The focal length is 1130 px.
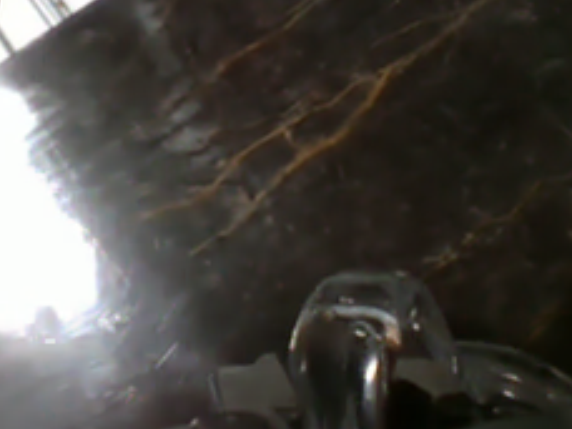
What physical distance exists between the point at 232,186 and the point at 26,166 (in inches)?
3.07

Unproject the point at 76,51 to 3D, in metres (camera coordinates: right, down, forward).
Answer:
(-0.079, -0.062, 0.423)

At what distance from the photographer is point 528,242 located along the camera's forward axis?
44.3 centimetres

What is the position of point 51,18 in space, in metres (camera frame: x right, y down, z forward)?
(-0.090, -0.075, 0.427)

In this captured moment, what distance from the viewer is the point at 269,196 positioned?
430 mm

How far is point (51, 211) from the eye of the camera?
41.7 cm

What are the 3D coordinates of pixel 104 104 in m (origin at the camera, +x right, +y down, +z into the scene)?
(-0.068, -0.042, 0.423)

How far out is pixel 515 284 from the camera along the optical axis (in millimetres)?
441

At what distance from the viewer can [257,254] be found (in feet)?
1.403

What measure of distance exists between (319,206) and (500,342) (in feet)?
0.270

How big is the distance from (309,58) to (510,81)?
3.02 inches

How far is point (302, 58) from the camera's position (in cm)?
43.6

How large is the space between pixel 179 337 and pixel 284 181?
0.070 meters

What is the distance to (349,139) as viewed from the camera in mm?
436

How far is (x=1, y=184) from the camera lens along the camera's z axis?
1.362 ft

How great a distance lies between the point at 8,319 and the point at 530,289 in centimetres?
19.4

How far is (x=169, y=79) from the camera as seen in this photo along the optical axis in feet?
1.403

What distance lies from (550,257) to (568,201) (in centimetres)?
2.2
